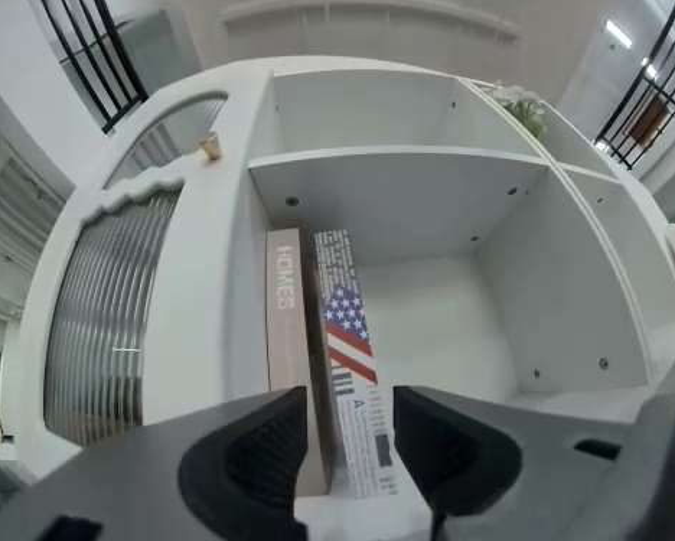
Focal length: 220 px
Which of these is closer to the viewer: pixel [232, 175] or pixel [391, 345]?
=> pixel [232, 175]
Let me check the distance from pixel [418, 284] to pixel [369, 163]. Use m.
=> 0.255
Could you estimate how far pixel [328, 465] is from the camera in m?
=> 0.152
Which is farther out, pixel [369, 163] or pixel [245, 241]?
=> pixel [369, 163]
please estimate depth for pixel [418, 284]
Use m.
=> 0.392
What's the range from the camera to pixel [424, 396] in m?
=> 0.068
What is the Euclidean distance between pixel [232, 175] and pixel [245, 241] in m?
=> 0.062
